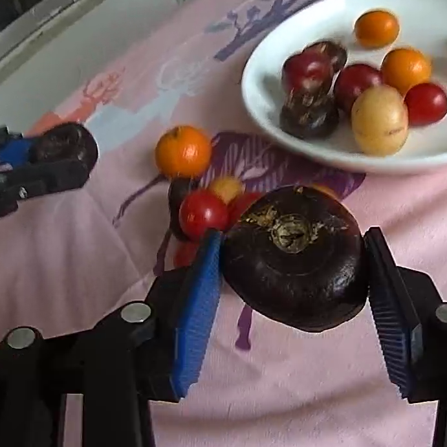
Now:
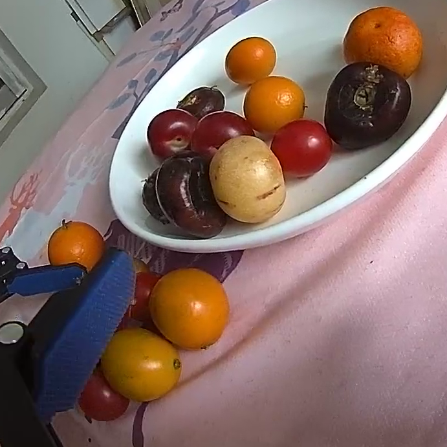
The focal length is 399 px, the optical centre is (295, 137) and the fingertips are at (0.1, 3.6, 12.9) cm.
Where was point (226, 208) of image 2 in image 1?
[358, 137]
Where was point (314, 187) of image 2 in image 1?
[429, 139]
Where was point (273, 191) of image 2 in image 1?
[399, 130]
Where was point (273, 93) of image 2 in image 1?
[407, 60]
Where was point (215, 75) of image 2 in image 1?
[340, 32]
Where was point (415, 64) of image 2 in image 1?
out of view
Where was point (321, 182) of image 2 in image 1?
[434, 138]
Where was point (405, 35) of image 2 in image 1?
out of view
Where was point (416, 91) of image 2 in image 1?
out of view
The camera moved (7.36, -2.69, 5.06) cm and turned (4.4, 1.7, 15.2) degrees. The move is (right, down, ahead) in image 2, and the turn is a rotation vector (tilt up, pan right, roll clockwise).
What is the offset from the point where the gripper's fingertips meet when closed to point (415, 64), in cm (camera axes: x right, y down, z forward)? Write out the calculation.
Same point in image 1: out of view, so can't triangulate
Depth ≈ 21.1 cm
Right of the camera ≈ 6.6 cm
Down from the camera ≈ -4.1 cm
From the fingertips = (right, down, depth) - fingertips = (6.6, -4.1, 21.1) - (0.1, 3.6, 12.9) = (6.5, -7.7, 8.2) cm
Between the fingers? no
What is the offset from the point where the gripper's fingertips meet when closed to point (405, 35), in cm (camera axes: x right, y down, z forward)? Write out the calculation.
Same point in image 1: out of view, so can't triangulate
Depth ≈ 20.5 cm
Right of the camera ≈ 5.9 cm
Down from the camera ≈ -5.5 cm
From the fingertips = (right, down, depth) - fingertips = (5.9, -5.5, 20.5) - (0.1, 3.6, 12.9) = (5.8, -9.1, 7.6) cm
Between the fingers? no
